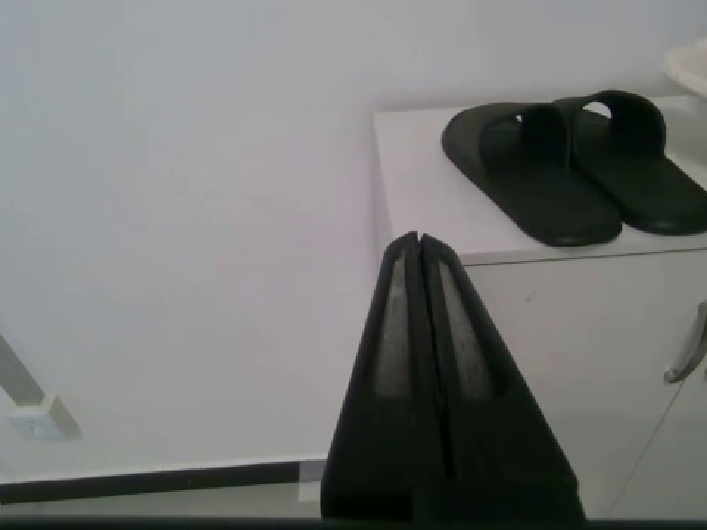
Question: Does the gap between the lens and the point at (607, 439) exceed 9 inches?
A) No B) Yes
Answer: B

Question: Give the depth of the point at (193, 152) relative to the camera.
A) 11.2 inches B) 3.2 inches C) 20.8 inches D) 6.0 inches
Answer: C

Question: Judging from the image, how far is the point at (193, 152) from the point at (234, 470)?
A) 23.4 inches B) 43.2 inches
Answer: A

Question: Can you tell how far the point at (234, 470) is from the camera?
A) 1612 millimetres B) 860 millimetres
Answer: B

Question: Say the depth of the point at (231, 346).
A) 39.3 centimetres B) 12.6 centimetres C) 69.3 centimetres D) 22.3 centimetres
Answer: C

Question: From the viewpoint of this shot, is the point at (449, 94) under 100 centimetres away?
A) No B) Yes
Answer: B

